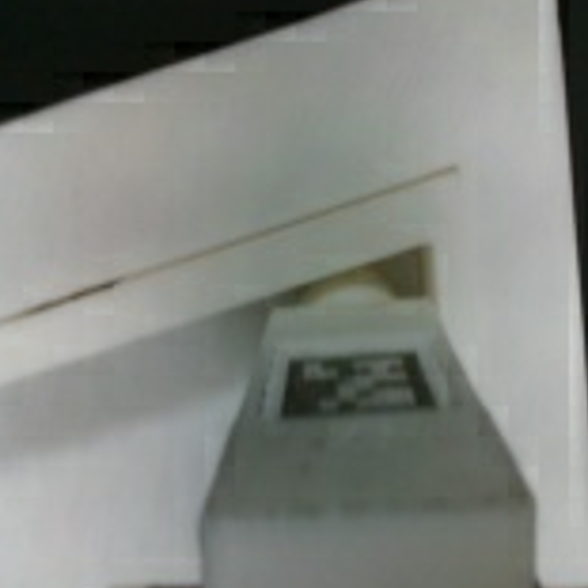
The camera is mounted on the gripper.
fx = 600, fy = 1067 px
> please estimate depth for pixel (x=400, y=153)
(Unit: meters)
0.11m
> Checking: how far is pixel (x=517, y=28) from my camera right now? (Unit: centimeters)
11cm
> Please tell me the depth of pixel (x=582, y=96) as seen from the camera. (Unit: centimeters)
13cm
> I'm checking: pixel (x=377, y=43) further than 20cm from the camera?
no
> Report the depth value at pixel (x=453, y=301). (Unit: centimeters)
11cm
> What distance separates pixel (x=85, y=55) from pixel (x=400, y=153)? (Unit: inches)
3in
